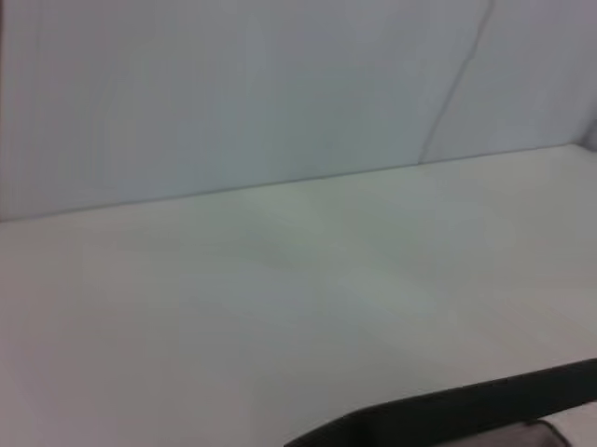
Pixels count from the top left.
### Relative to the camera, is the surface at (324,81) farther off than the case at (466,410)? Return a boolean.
true

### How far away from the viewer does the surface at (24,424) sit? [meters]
Maybe 0.237 meters.

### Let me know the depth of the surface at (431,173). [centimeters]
The camera is 59.9 centimeters from the surface at (431,173).

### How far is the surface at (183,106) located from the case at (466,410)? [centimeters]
Around 24.5 centimeters, point to point.

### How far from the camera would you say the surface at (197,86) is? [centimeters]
Estimated at 35.5 centimeters.

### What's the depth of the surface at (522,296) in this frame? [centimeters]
The depth is 44.2 centimeters.

